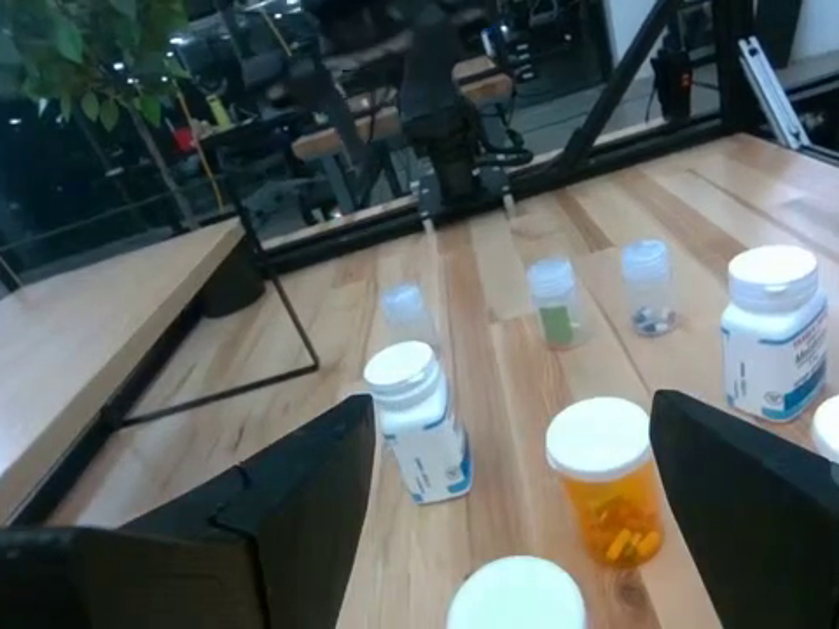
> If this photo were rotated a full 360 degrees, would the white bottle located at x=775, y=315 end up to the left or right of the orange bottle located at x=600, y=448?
Right
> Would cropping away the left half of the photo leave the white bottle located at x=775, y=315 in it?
Yes
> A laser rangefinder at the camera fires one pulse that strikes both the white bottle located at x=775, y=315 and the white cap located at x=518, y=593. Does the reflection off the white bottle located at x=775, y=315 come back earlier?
No
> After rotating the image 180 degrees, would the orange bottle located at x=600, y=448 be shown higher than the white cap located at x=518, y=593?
No
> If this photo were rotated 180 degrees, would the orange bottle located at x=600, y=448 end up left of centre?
Yes
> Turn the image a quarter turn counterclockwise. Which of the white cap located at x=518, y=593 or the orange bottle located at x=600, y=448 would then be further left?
The orange bottle
